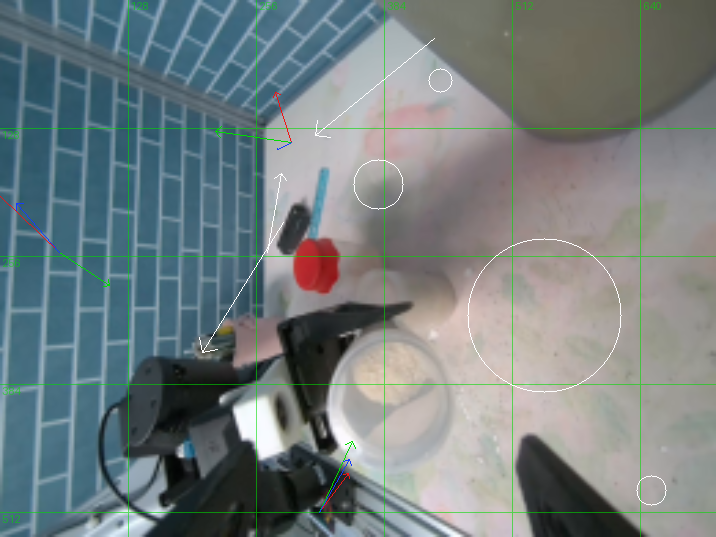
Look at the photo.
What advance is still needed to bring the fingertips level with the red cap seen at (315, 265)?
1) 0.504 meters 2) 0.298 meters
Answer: 2)
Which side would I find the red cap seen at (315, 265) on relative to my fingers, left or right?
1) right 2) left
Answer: 2)
